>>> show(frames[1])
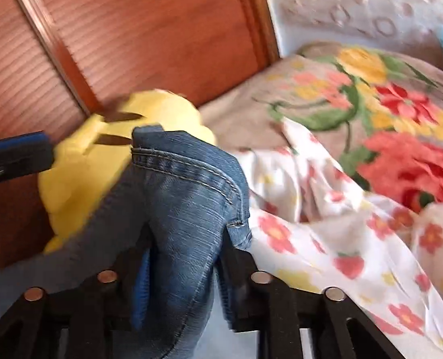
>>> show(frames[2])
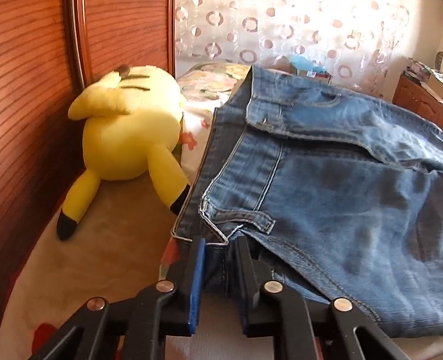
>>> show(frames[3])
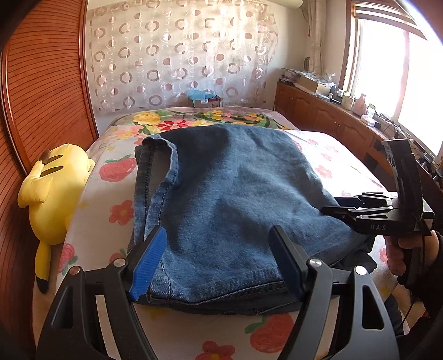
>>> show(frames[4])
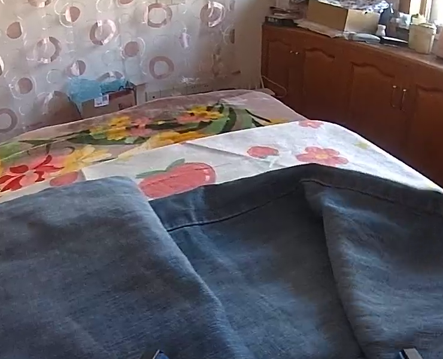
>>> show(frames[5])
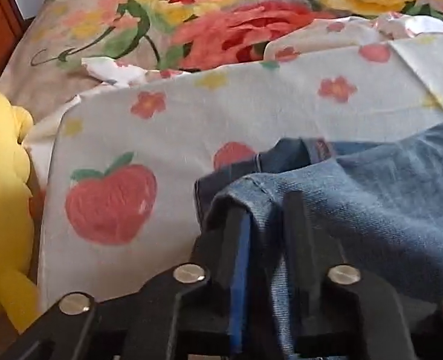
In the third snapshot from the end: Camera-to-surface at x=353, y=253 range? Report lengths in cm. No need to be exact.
It's 14 cm away.
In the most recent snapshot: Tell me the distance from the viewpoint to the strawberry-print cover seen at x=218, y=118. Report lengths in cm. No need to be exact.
Maybe 32 cm.
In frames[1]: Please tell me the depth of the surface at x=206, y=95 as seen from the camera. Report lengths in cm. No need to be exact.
I'd say 74 cm.
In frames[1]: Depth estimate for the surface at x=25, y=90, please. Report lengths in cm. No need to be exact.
It's roughly 38 cm from the lens.
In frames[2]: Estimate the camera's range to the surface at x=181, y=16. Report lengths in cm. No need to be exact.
170 cm from the camera.
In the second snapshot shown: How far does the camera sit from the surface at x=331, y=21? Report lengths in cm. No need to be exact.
151 cm.
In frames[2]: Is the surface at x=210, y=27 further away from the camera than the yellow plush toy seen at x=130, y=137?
Yes.
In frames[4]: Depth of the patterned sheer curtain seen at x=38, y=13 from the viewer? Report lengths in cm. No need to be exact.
Roughly 167 cm from the viewpoint.
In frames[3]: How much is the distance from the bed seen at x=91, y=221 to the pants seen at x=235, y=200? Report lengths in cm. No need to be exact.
Best guess: 20 cm.
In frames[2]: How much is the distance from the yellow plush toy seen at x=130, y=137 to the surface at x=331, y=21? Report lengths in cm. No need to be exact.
approx 211 cm
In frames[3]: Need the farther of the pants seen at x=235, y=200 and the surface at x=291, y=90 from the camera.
The surface at x=291, y=90.
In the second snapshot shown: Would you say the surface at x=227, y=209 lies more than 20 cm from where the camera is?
No.
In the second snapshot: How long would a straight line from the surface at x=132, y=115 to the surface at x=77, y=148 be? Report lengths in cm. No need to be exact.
About 36 cm.
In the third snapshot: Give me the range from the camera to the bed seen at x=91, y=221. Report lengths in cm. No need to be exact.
Looks like 19 cm.
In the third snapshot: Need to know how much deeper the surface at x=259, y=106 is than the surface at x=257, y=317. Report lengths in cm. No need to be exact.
Close to 199 cm.
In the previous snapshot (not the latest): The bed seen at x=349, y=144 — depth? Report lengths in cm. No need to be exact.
About 44 cm.
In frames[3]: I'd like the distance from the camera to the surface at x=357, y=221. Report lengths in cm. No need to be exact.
Estimated at 15 cm.
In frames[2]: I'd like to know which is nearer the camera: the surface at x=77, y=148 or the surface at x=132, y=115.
That would be the surface at x=132, y=115.
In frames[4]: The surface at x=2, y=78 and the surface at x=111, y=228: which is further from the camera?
the surface at x=2, y=78
